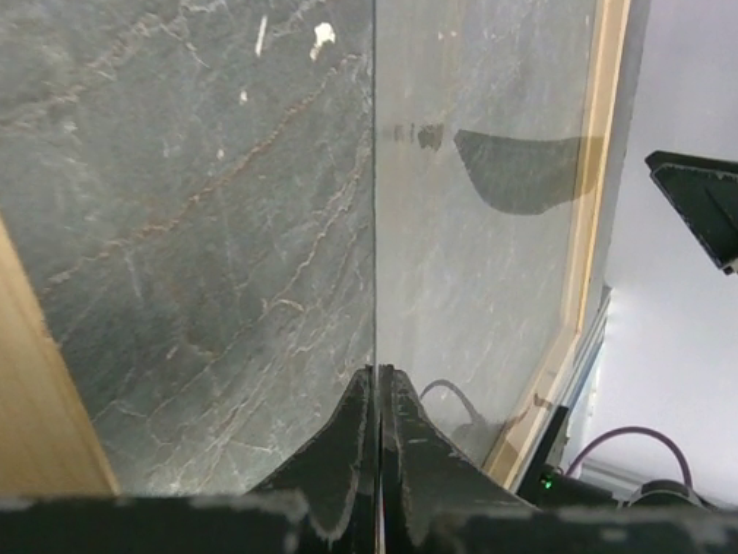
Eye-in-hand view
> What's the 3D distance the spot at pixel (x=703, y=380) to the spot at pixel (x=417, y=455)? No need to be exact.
Approximately 77 centimetres.
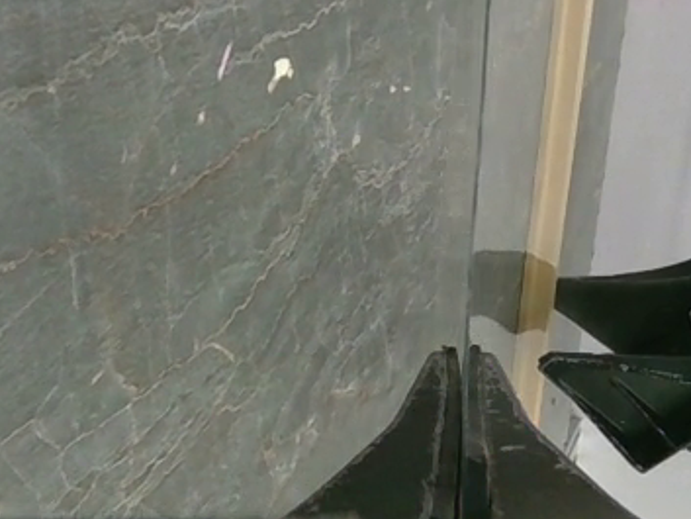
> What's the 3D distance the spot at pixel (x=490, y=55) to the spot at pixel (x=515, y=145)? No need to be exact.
Approximately 7 centimetres.
